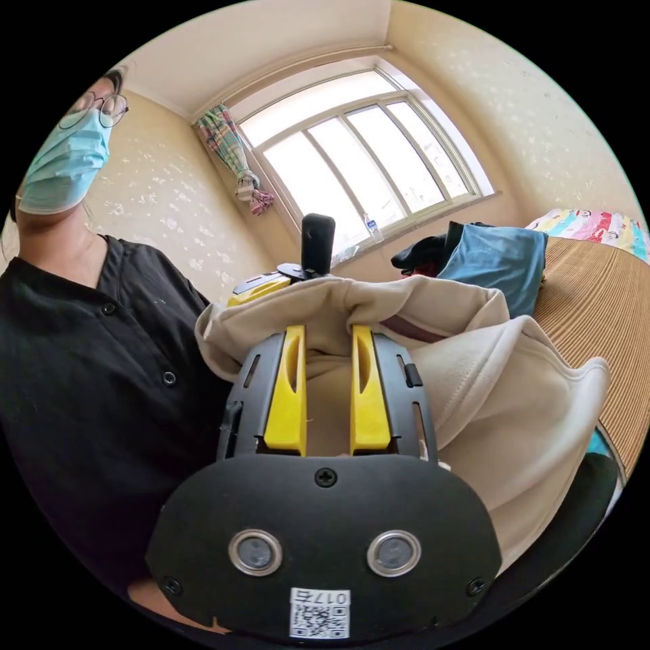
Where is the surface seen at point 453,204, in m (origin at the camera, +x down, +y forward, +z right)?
(-1.318, 1.410, 1.350)

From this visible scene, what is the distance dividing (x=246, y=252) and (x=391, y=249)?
4.237ft

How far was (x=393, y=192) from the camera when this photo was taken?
1.58 meters

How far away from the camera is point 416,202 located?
159.1 cm

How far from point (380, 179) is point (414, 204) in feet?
1.47

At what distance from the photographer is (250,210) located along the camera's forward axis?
5.006ft

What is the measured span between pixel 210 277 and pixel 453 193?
8.207ft

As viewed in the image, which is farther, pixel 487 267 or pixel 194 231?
pixel 194 231

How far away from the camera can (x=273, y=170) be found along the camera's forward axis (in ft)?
5.12

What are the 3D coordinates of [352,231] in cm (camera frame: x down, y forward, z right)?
(-102.7, 176.2, 29.6)

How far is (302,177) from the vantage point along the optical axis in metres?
1.61

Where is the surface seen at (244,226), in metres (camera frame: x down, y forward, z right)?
(-0.977, 1.497, -0.733)

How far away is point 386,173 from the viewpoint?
150.9 cm

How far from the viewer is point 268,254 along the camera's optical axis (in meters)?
1.73

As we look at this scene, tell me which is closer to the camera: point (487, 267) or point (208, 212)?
point (487, 267)

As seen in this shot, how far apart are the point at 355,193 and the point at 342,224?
1.244 feet

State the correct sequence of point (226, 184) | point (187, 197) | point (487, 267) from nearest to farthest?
point (487, 267)
point (187, 197)
point (226, 184)

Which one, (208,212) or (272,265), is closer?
(208,212)

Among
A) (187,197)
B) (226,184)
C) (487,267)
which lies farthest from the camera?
(226,184)

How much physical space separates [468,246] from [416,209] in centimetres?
152.9

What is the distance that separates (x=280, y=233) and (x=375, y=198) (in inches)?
41.39

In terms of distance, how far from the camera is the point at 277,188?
1.58 meters

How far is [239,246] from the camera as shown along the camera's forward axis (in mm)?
1293
